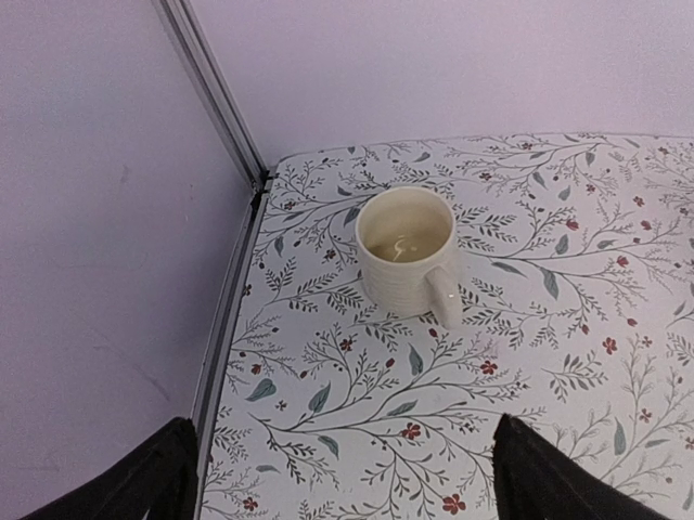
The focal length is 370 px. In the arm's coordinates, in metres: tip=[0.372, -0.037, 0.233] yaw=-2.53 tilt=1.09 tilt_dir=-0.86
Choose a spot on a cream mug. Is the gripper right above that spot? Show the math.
Cream mug: pixel (398, 251)
Going straight down, the gripper lands at: (398, 474)
Error right in the image ≈ 0.016 m
Error up in the image ≈ 0.216 m
Image right, in the arm's axes = (cos(yaw), sin(yaw)) = (cos(-2.53), sin(-2.53)) = (-0.819, -0.574)
Image up, in the arm's axes = (-sin(yaw), cos(yaw)) = (0.574, -0.819)
Move = error right × image right + error up × image up = 0.016 × (-0.819, -0.574) + 0.216 × (0.574, -0.819) = (0.111, -0.186) m
New position = tip + move = (0.372, -0.037) + (0.111, -0.186) = (0.483, -0.223) m
Length of the move = √(0.111² + (-0.186)²) = 0.217 m
Lined up (within 0.02 m)? 0.217 ≥ 0.02, so no
